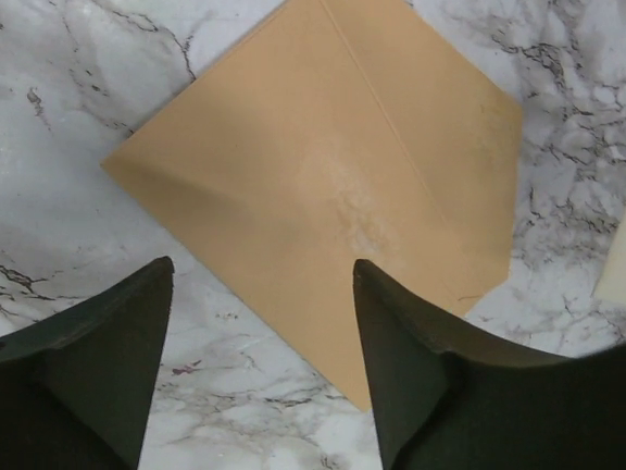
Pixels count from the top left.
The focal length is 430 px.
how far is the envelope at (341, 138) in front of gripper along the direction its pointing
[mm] 74
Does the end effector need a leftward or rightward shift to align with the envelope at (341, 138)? right
